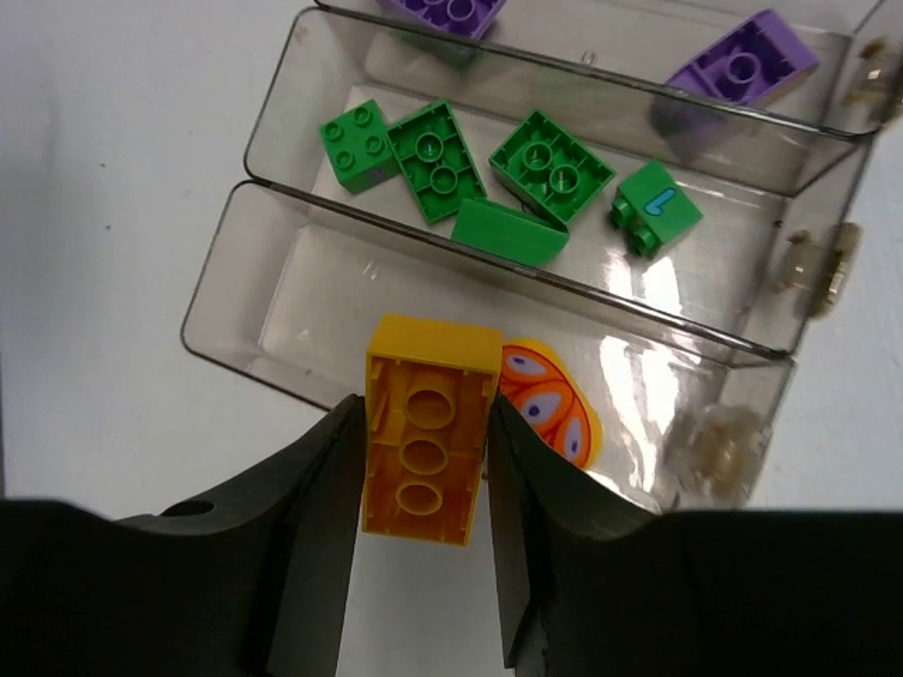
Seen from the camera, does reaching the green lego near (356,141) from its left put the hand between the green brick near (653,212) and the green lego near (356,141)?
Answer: no
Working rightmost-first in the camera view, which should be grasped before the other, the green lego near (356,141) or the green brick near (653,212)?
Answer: the green brick
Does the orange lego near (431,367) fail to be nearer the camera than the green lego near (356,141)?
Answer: no
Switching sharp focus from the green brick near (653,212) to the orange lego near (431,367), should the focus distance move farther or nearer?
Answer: nearer
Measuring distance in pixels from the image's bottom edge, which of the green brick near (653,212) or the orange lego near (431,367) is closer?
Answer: the orange lego
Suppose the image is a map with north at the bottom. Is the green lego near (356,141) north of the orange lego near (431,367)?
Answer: no
